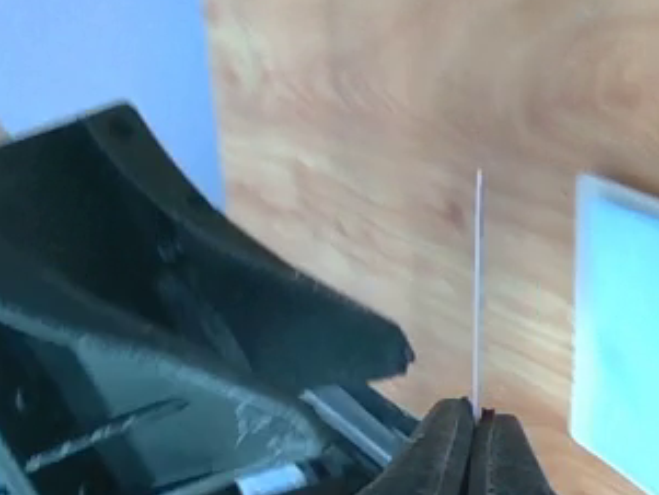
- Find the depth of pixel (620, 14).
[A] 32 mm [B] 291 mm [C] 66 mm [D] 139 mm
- B
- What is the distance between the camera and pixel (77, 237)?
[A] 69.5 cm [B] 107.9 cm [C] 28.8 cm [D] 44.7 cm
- C
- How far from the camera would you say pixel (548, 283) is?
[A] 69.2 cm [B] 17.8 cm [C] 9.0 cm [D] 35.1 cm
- D
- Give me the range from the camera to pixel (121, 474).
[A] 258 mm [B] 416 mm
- A
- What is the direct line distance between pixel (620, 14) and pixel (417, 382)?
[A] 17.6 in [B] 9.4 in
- B
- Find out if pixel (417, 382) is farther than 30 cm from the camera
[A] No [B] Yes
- B
